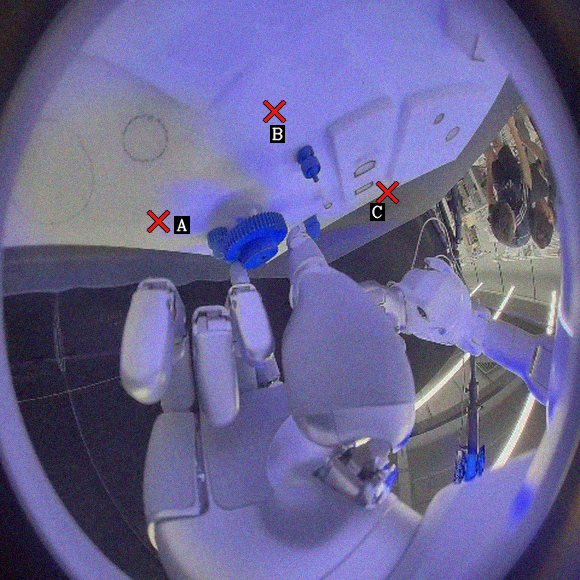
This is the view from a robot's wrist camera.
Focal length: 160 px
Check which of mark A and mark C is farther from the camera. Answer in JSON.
{"answer": "mark C"}

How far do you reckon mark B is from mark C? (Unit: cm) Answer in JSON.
{"answer_cm": 22.3}

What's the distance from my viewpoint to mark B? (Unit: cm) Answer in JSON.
{"answer_cm": 7.0}

